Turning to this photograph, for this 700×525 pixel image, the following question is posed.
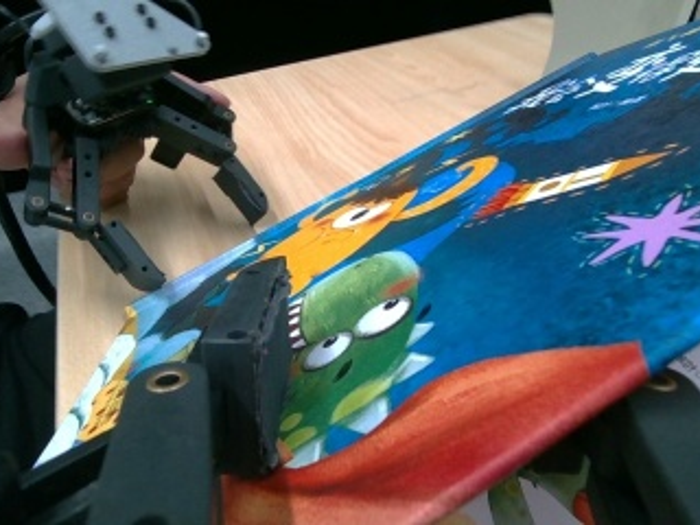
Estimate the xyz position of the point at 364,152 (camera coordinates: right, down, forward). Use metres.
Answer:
(0.011, -0.087, 0.373)

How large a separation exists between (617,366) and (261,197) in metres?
0.259

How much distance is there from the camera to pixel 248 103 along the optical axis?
17.80 inches

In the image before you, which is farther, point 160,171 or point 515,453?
point 160,171

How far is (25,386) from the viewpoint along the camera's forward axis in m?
0.305

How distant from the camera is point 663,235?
87mm

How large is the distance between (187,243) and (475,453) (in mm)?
264

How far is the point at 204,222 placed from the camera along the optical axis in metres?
0.314

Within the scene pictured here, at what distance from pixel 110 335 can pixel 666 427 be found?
0.804 ft

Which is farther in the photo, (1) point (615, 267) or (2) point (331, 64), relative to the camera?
(2) point (331, 64)

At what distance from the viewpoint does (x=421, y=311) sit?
0.343 feet

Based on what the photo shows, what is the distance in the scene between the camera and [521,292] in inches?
3.60

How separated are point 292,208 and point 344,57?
0.291 metres

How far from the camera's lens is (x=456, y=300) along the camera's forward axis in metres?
0.100

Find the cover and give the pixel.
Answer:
[556, 219]

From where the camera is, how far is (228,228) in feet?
1.009

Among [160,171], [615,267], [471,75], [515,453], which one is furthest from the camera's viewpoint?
[471,75]

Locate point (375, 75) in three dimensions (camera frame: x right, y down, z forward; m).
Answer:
(0.026, -0.195, 0.494)
